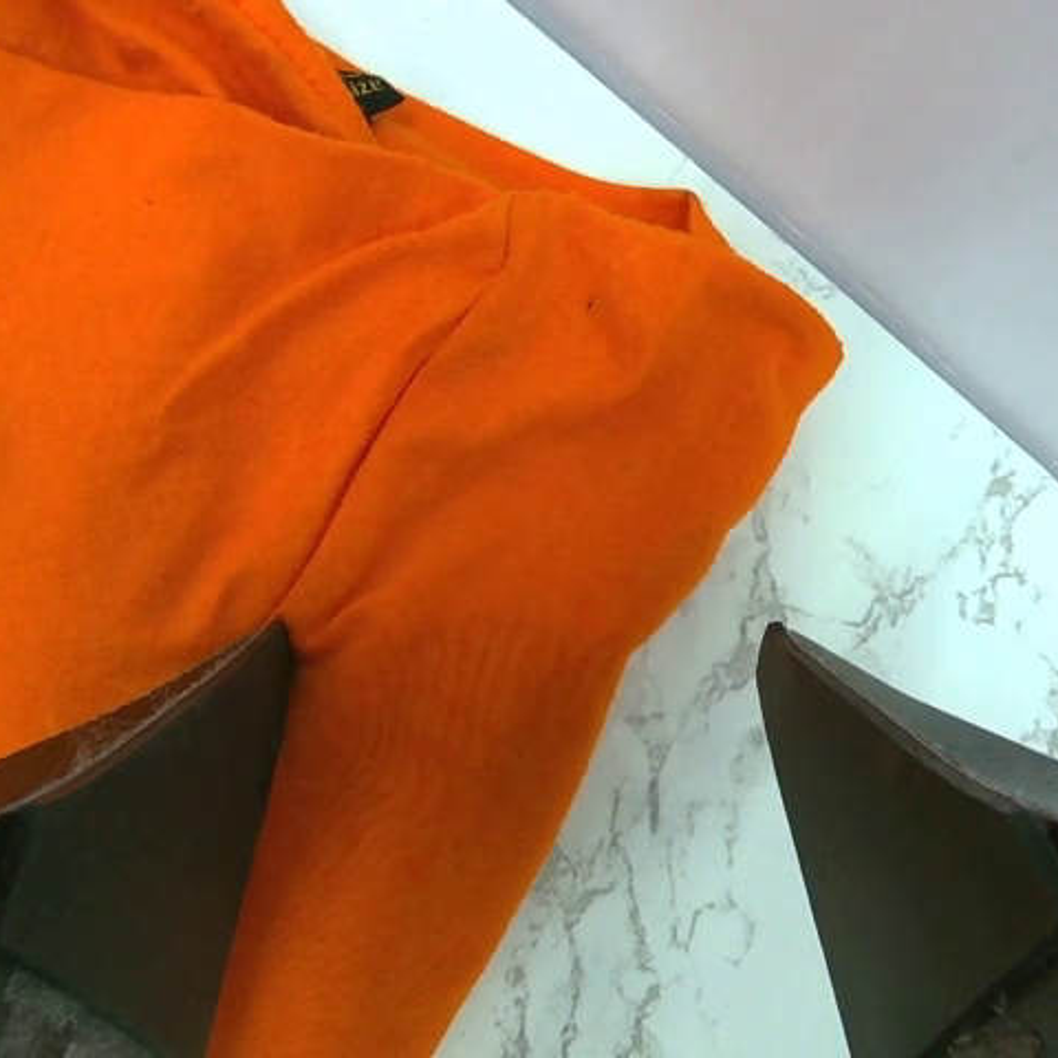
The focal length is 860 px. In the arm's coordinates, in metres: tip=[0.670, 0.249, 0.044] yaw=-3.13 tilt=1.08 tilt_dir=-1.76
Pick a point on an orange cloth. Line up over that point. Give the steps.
Orange cloth: pixel (210, 353)
Where the gripper would land: (510, 652)
Gap right in the picture ≈ -0.053 m
Gap up in the picture ≈ 0.051 m
Picture right, in the arm's axes = (cos(yaw), sin(yaw)) = (cos(-3.13), sin(-3.13)) = (-1.000, -0.012)
Picture up, in the arm's axes = (-sin(yaw), cos(yaw)) = (0.012, -1.000)
Move = gap right × picture right + gap up × picture up = -0.053 × (-1.000, -0.012) + 0.051 × (0.012, -1.000) = (0.054, -0.050) m
New position = tip + move = (0.670, 0.249) + (0.054, -0.050) = (0.724, 0.199) m
Length of the move = √(0.054² + (-0.050)²) = 0.074 m
Lined up before moving (within 0.02 m)? 0.074 ≥ 0.02, so no
